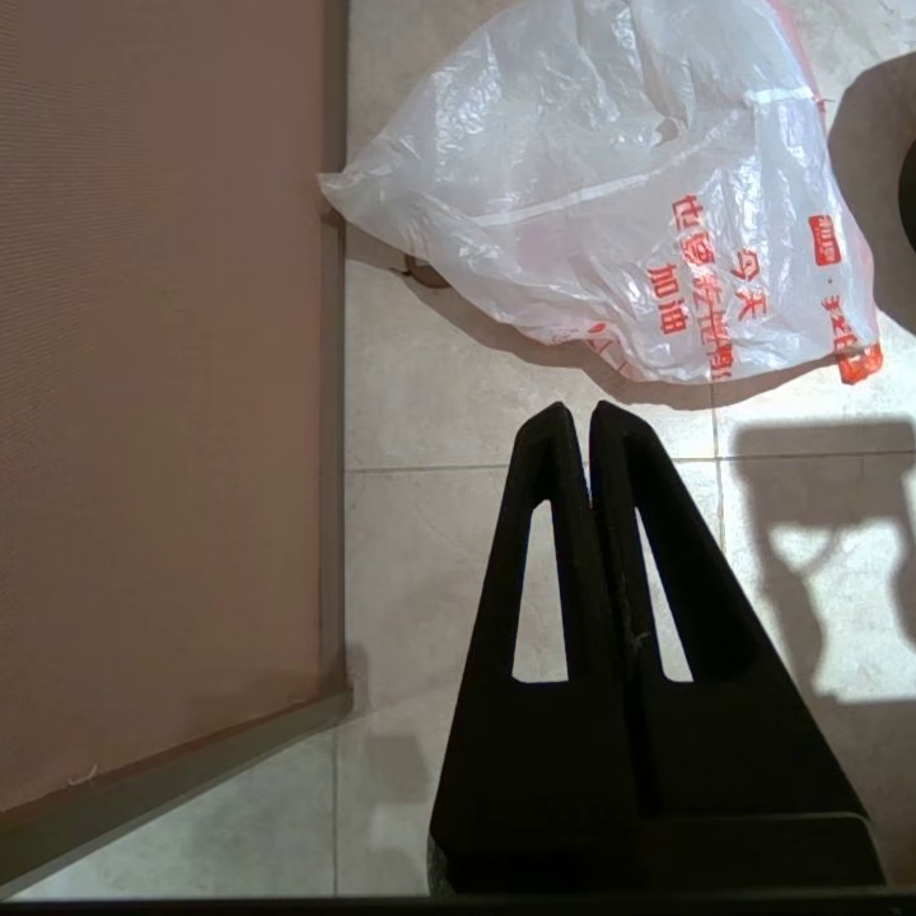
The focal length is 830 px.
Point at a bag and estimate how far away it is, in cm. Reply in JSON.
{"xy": [594, 167], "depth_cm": 65.4}
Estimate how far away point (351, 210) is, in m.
0.630
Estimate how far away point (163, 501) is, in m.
0.400
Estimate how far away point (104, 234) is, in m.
0.362
